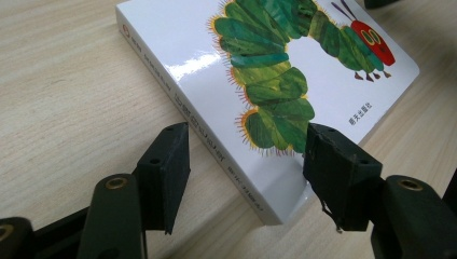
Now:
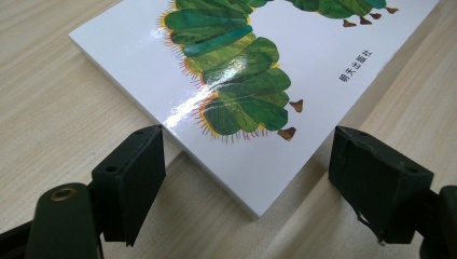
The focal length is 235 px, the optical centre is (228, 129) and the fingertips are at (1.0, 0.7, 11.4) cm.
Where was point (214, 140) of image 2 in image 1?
[252, 150]
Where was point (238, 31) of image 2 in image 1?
[277, 56]
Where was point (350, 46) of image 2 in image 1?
[358, 96]
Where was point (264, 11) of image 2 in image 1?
[299, 44]
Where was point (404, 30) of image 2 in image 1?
[393, 94]
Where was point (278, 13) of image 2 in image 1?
[309, 50]
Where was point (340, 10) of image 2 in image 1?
[353, 62]
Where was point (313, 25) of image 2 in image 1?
[333, 69]
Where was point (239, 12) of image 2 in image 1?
[279, 38]
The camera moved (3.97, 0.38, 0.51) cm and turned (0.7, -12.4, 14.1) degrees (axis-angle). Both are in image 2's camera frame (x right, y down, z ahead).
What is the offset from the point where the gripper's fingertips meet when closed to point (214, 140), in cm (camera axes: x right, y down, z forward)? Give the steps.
In image 1: (252, 150)
Lens distortion: small
With the camera's turn undone = (252, 150) rotated by (-0.7, 12.4, -14.1) degrees = (310, 141)
Parallax in x = 310 - 214 = 96 px
Pixels from centre = 310 - 228 = 82 px
Depth = (focal length * move right - pixels from centre * move ahead) / parallax = (235 * 3.97 - 82 * 0.51) / 96 = (932.95 - 41.82) / 96 = 891.13 / 96 = 9.3 cm
Right of the camera = (x - centre x) * depth / focal length = (214 - 228) * 9.3 / 235 = -0.6 cm
Down from the camera = (y - centre y) * depth / focal length = (140 - 129) * 9.3 / 235 = 0.4 cm
Offset = (right, down, depth) - fingertips = (-0.6, 0.4, 9.3) - (1.0, 0.7, 11.4) = (-1.6, -0.3, -2.1) cm
Between the fingers? yes
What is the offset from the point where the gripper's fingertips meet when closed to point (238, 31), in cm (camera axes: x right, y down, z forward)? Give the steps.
In image 1: (277, 56)
Lens distortion: small
With the camera's turn undone = (277, 56) rotated by (-0.7, 12.4, -14.1) degrees = (312, 38)
Parallax in x = 312 - 238 = 74 px
Pixels from centre = 312 - 228 = 84 px
Depth = (focal length * move right - pixels from centre * move ahead) / parallax = (235 * 3.97 - 84 * 0.51) / 74 = (932.95 - 42.84) / 74 = 890.11 / 74 = 12.0 cm
Right of the camera = (x - centre x) * depth / focal length = (238 - 228) * 12.0 / 235 = 0.5 cm
Down from the camera = (y - centre y) * depth / focal length = (31 - 129) * 12.0 / 235 = -5.0 cm
Offset = (right, down, depth) - fingertips = (0.5, -5.0, 12.0) - (1.0, 0.7, 11.4) = (-0.5, -5.7, 0.6) cm
Between the fingers? no
